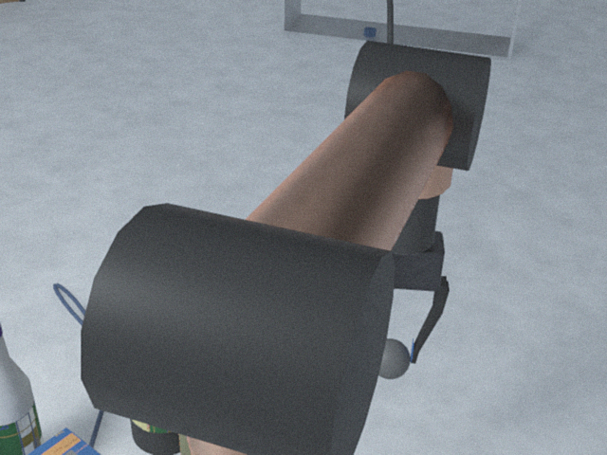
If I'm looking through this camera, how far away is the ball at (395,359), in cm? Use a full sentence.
In camera coordinates, the ball at (395,359) has a depth of 77.6 cm.
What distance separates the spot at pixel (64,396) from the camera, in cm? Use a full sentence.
From the viewpoint of this photo, the spot at pixel (64,396) is 99.1 cm away.
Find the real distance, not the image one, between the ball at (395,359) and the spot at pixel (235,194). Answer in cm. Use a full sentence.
A straight line from the ball at (395,359) to the spot at pixel (235,194) would be 73.0 cm long.
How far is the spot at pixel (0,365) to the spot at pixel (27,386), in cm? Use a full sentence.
distance from the spot at pixel (0,365) to the spot at pixel (27,386) is roughly 4.5 cm
